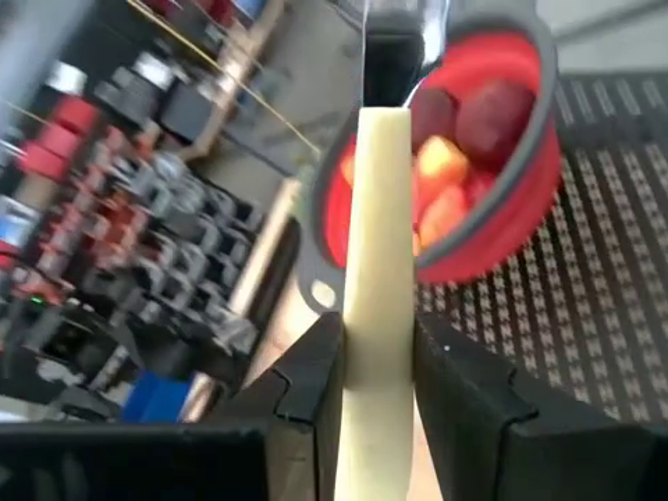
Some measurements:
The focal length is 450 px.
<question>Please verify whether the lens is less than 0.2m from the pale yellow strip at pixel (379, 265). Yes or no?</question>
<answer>yes</answer>
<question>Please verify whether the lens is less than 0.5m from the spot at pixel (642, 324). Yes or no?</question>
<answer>yes</answer>
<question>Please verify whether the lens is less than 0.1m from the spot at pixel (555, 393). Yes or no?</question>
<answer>yes</answer>
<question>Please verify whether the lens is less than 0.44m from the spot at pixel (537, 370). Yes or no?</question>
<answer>yes</answer>
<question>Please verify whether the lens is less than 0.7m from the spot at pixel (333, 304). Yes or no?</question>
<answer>yes</answer>
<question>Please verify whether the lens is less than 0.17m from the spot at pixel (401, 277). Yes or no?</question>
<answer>yes</answer>
